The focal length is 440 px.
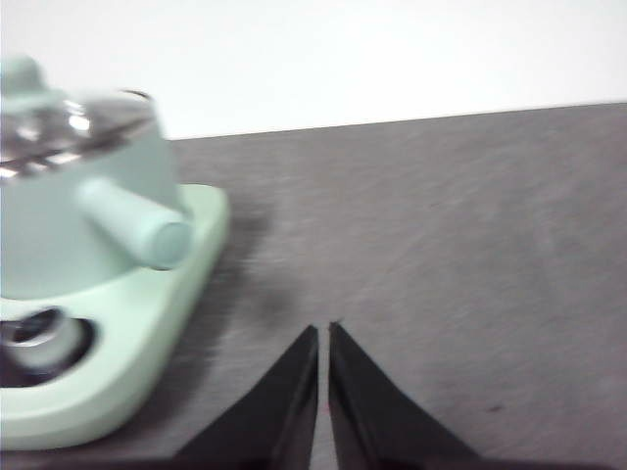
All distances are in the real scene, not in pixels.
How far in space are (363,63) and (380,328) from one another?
47.8cm

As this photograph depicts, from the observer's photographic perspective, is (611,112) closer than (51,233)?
No

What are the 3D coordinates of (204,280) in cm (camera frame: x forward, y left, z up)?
(34.4, 9.1, -3.7)

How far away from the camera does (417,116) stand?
0.694 m

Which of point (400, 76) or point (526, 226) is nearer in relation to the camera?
point (526, 226)

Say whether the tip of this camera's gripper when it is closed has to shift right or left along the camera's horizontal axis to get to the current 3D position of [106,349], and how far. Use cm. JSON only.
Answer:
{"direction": "left", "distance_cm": 11.7}

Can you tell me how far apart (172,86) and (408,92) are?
365 millimetres

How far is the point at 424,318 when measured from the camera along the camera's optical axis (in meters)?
0.310

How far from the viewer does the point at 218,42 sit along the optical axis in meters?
0.658

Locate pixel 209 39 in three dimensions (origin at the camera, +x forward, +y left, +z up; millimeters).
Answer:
(657, 166, 288)

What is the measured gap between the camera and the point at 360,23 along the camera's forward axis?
635 mm

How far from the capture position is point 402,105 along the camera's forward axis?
0.687 metres

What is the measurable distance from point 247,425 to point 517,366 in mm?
237

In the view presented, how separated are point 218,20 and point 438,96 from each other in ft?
1.128

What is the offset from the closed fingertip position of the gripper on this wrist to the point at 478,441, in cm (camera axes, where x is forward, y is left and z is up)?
(10.6, -8.0, -7.8)

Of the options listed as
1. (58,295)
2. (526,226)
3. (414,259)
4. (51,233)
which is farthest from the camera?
(526,226)

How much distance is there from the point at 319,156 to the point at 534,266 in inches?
13.27

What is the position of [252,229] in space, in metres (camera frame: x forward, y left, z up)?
(0.446, 0.070, 0.004)

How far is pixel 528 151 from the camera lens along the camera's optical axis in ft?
1.770

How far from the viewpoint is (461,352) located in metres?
0.281

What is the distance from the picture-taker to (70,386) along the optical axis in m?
0.220

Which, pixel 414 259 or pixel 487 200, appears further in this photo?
pixel 487 200

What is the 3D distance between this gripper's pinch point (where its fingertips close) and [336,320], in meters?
0.198

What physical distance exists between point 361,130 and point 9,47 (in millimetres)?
553

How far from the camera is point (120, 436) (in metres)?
0.255

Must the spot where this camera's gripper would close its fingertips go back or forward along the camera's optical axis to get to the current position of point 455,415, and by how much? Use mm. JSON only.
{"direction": "forward", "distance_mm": 120}

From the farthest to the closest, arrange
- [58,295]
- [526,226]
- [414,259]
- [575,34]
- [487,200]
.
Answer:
[575,34], [487,200], [526,226], [414,259], [58,295]
